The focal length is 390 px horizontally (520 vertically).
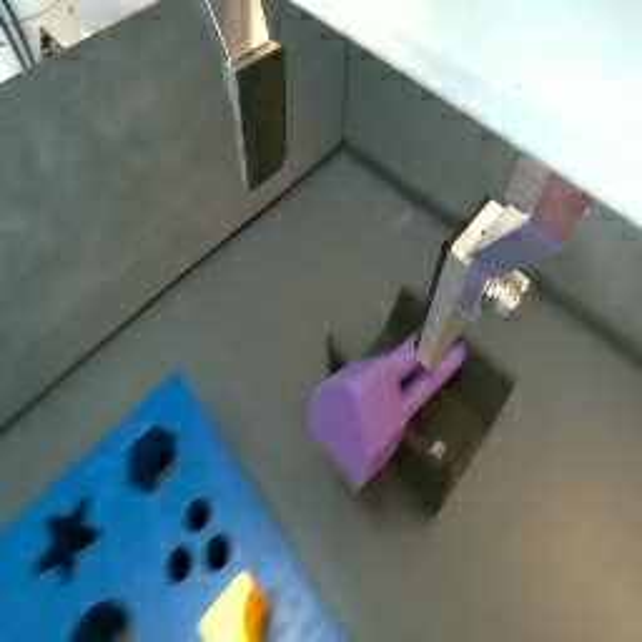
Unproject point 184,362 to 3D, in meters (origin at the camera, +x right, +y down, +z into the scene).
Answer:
(-0.134, 0.030, 0.409)

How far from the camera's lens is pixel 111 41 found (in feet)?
1.368

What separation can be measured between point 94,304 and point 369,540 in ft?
1.089

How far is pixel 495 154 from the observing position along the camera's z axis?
0.435 m

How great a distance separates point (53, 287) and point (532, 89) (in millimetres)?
452

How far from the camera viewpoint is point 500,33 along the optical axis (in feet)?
0.220

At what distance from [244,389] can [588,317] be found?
0.346 meters

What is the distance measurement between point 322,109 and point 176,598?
46.1cm

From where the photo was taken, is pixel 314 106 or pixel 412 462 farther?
pixel 314 106

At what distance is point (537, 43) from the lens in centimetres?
6.3

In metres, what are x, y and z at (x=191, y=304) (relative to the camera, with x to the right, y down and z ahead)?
(-0.138, -0.016, 0.444)

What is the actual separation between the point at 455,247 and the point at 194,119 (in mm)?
424

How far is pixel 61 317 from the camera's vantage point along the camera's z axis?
1.325 ft

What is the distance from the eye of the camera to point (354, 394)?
23.8 cm

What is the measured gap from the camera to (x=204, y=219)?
466mm

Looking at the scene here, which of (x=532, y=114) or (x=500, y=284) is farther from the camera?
(x=500, y=284)

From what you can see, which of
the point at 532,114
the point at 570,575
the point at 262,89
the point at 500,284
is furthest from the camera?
the point at 570,575

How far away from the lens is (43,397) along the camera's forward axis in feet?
1.318

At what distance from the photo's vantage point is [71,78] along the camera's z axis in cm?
40.2

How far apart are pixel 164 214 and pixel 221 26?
0.351 metres

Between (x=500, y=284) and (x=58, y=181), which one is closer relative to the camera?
(x=500, y=284)

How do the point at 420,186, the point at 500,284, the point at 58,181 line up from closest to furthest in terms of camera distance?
the point at 500,284, the point at 58,181, the point at 420,186

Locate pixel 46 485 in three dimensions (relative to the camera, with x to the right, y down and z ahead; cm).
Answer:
(-24.5, 11.2, 35.7)
